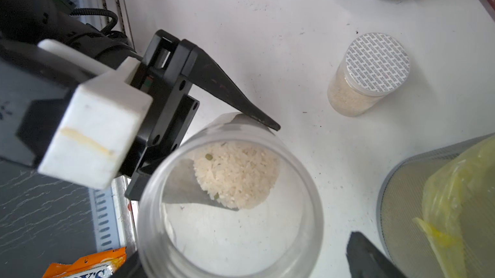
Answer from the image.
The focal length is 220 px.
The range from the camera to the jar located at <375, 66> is 292 mm.
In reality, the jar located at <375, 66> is 76 mm wide.
